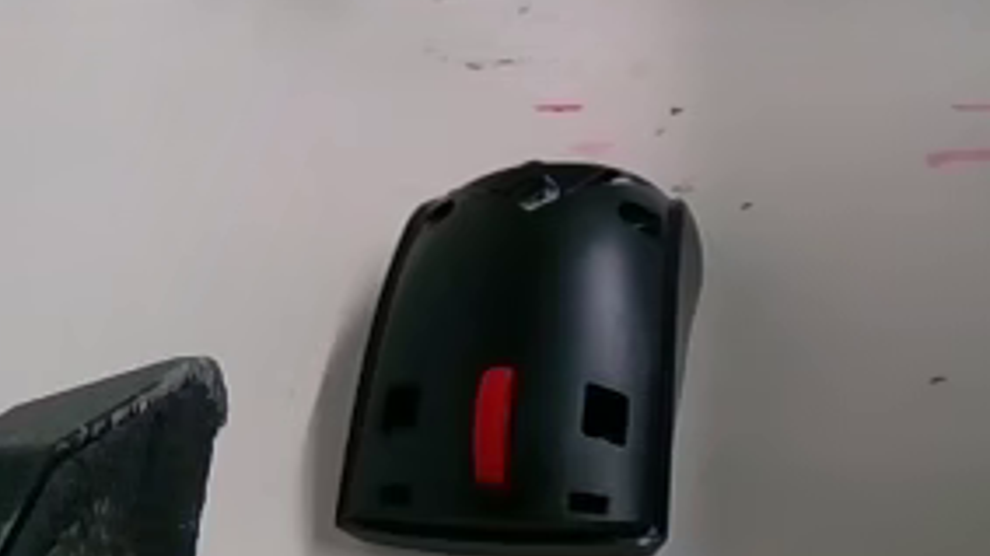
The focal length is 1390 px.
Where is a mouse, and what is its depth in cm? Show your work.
Pixel: (540, 295)
Edges: (370, 339), (679, 379)
Apparent span = √((679 − 370)² + (379 − 339)²) = 312 px
True span ≈ 5.6 cm
Depth = focal length × true span / apparent span = 1390 × 5.6 / 312 = 24.9 cm
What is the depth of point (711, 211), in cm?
30.7
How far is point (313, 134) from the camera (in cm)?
34.8
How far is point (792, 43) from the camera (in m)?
0.355
